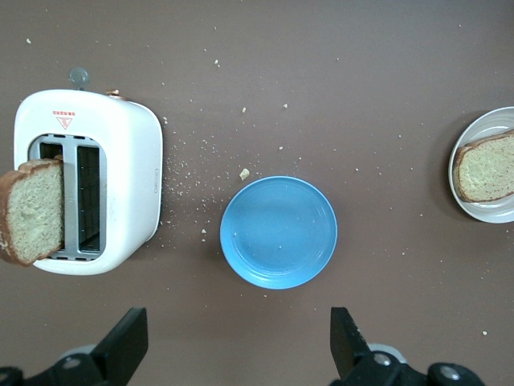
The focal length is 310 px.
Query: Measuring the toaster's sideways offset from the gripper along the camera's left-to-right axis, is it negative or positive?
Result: negative
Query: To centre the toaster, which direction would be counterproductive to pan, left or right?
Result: right
